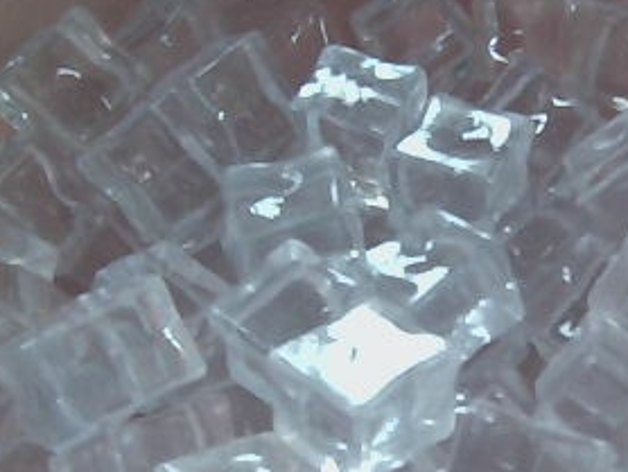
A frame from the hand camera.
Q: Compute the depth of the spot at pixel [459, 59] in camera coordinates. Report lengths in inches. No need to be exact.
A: 10
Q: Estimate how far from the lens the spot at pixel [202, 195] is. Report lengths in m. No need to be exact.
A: 0.24
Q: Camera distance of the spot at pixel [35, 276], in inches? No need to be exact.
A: 9
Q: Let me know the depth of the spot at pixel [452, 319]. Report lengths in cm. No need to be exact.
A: 20
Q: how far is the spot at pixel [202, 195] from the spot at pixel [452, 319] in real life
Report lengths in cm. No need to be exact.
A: 7
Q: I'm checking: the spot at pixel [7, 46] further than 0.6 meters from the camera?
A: nope
